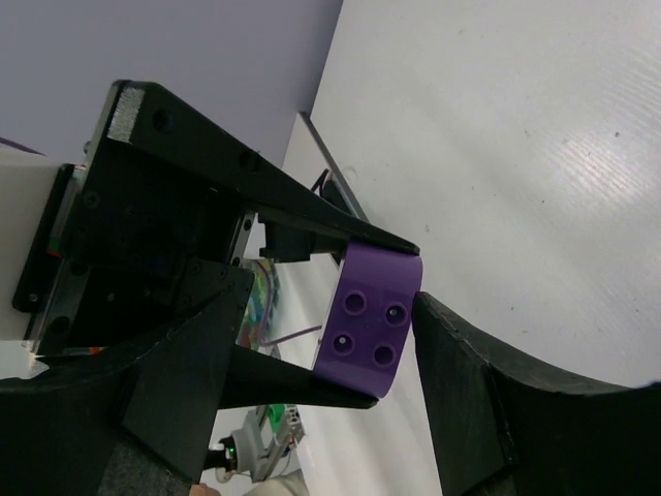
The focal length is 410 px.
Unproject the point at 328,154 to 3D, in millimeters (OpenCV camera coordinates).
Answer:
(-17, -158, 703)

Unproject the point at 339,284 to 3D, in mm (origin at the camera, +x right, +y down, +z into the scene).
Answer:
(0, 15, 154)

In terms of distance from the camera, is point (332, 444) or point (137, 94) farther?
point (332, 444)

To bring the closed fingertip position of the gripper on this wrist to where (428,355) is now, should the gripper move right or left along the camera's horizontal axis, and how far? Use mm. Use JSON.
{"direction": "right", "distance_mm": 31}

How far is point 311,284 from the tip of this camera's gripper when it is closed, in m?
0.666

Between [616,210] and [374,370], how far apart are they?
0.243m

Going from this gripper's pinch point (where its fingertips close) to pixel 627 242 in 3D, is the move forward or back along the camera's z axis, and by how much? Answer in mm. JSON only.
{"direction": "forward", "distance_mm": 136}

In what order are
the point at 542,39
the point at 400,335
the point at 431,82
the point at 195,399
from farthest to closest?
the point at 431,82 > the point at 542,39 > the point at 400,335 > the point at 195,399

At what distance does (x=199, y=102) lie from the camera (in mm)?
731

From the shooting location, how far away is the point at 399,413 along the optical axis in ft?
1.831

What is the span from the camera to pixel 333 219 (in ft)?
0.521

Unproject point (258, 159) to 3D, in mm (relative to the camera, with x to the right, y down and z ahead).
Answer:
(-29, -32, 149)

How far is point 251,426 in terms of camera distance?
109.7 cm

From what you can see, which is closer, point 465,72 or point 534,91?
point 534,91

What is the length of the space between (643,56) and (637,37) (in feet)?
0.048

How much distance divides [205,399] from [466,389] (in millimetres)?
70

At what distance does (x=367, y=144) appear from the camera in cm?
59.3

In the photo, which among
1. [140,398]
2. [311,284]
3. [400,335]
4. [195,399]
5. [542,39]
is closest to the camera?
[140,398]

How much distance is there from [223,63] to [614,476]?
0.771 meters

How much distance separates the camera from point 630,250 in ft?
0.931

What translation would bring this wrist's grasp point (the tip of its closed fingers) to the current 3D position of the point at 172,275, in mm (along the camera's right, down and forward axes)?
(-60, -7, 10)

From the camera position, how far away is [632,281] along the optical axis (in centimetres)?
28.4

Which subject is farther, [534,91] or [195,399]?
[534,91]

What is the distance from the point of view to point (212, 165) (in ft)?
0.457

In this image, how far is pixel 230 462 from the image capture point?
105.7cm

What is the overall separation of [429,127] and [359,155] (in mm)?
161

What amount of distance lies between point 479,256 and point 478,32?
0.221 metres
